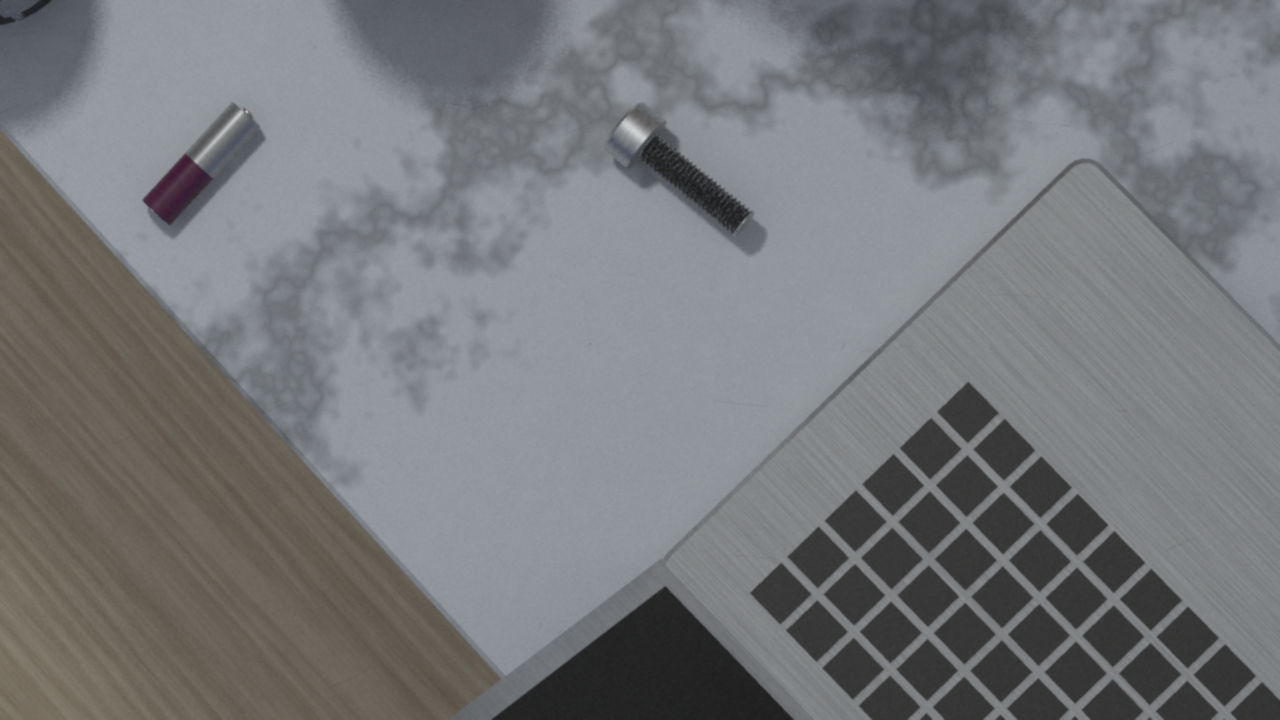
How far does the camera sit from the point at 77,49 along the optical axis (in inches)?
74.49

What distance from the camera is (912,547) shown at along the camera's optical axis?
184.1 cm

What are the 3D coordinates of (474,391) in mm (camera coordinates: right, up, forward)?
(-61, -12, 1870)

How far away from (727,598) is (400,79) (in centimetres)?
23.0

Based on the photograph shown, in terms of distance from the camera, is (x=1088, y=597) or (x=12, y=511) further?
(x=12, y=511)

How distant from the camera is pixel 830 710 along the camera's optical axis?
183.8cm

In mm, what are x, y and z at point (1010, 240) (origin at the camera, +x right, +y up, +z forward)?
(135, 44, 1848)

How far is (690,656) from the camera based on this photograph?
1.819 metres

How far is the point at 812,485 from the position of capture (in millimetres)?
1845

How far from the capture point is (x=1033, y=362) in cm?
184.3

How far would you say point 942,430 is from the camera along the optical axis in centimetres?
184.2

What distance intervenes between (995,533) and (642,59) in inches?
8.66

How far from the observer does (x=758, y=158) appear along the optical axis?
1.869 meters

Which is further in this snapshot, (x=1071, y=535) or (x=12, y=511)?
(x=12, y=511)

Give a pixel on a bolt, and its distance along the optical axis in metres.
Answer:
(672,166), 1.855 metres

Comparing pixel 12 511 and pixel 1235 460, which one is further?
pixel 12 511

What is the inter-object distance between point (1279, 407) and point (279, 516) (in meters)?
0.872

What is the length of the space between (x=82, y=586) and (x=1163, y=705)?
90.9 centimetres
